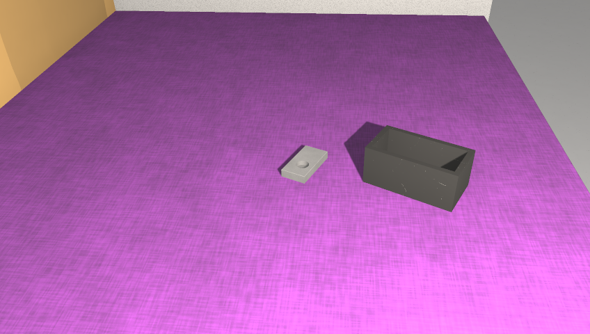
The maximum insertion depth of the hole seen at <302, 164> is 7mm.
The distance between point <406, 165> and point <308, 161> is 134mm.
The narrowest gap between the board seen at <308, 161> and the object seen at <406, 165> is 64mm.
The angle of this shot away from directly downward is 55°.
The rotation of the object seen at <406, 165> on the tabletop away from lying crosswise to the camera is 33°.
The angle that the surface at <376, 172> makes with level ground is 90°.
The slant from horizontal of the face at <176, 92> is 0°.
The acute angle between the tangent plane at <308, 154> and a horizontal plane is 0°.
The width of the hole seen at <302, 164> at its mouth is 17mm.
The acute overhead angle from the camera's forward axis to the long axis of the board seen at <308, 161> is 30°.
